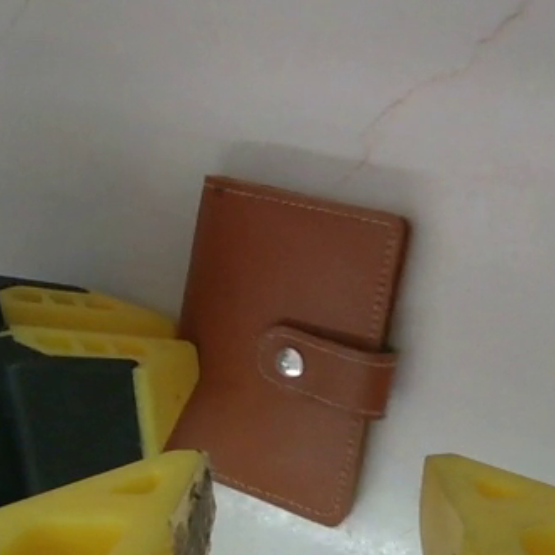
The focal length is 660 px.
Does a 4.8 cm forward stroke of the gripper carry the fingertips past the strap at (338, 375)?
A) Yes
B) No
B) No
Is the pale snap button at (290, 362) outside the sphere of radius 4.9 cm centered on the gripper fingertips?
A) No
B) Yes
B) Yes
